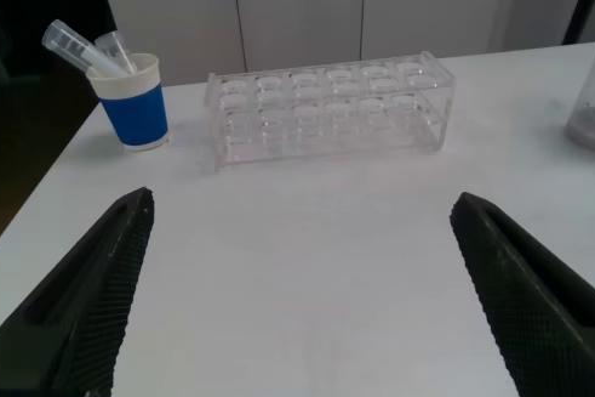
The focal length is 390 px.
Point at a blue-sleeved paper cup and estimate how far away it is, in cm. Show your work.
Position in the image: (131, 95)
Edge pixels: (125, 77), (149, 148)
Size in pixels = √((149 − 125)² + (148 − 77)²) = 75 px
Real size ≈ 8.6 cm
Distance = focal length × real size / size in pixels = 390 × 8.6 / 75 = 44.7 cm
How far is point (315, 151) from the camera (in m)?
0.415
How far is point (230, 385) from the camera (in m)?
0.238
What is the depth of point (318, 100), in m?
0.377
